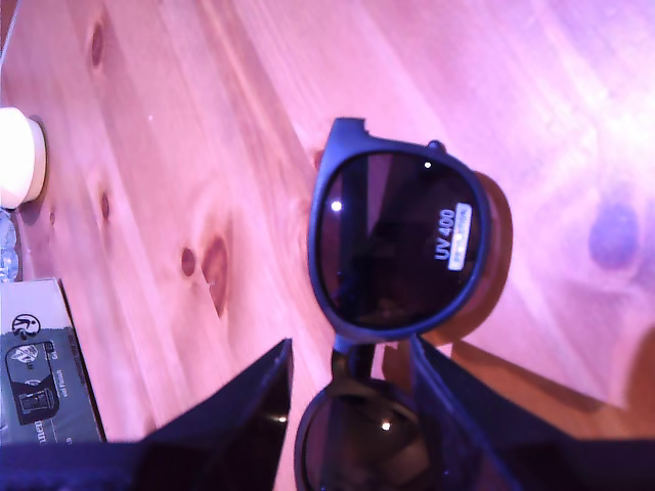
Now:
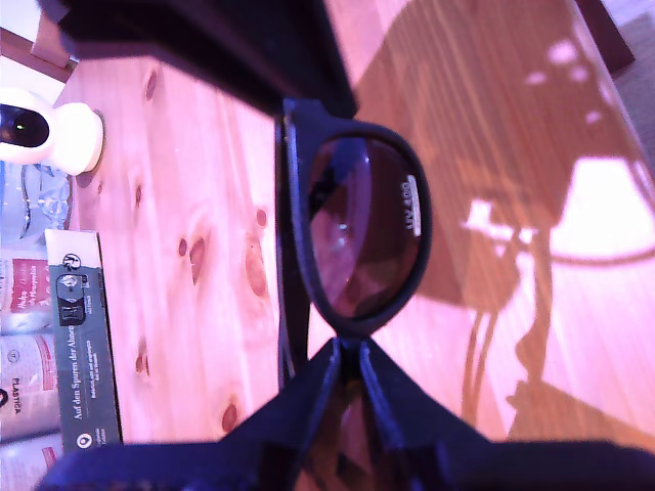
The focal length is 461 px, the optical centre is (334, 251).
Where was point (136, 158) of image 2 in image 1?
[93, 154]
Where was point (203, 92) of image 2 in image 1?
[176, 12]
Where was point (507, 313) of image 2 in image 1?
out of view
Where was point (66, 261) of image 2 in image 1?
[17, 326]
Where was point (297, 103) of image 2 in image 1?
moved
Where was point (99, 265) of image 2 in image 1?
[69, 323]
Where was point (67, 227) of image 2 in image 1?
[18, 281]
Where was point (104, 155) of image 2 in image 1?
[51, 171]
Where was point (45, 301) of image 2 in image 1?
out of view
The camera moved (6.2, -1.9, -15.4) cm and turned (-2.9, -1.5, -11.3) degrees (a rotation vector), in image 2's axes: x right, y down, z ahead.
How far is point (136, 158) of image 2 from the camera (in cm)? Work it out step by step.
Match in image 1: (93, 154)
Lens distortion: small
Without the rotation = (93, 154) rotated by (2.9, 1.5, 11.3) degrees = (131, 86)
Disparity in y = 86 − 158 = -72 px
Pixels from centre = 86 − 251 = -165 px
Depth = (focal length × move down − pixels from centre × move ahead) / disparity = (461 × (-1.9) − (-165) × (-15.4)) / (-72) = (-875.9 − 2541) / (-72) = -3416.9 / (-72) = 47.5 cm
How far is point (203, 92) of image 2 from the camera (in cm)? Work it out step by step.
Match in image 1: (176, 12)
Lens distortion: small
Without the rotation = (176, 12) rotated by (2.9, 1.5, 11.3) degrees = (238, -42)
Disparity in y = -42 − 92 = -134 px
Pixels from centre = -42 − 251 = -293 px
Depth = (focal length × move down − pixels from centre × move ahead) / disparity = (461 × (-1.9) − (-293) × (-15.4)) / (-134) = (-875.9 − 4512.2) / (-134) = -5388.1 / (-134) = 40.2 cm
